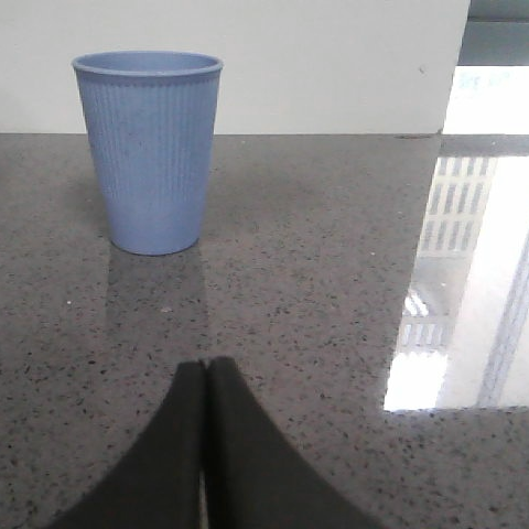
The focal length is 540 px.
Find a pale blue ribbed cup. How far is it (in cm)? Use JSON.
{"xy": [148, 101], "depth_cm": 27.1}
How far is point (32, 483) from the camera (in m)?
0.181
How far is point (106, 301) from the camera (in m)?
0.279
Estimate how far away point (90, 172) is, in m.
0.459
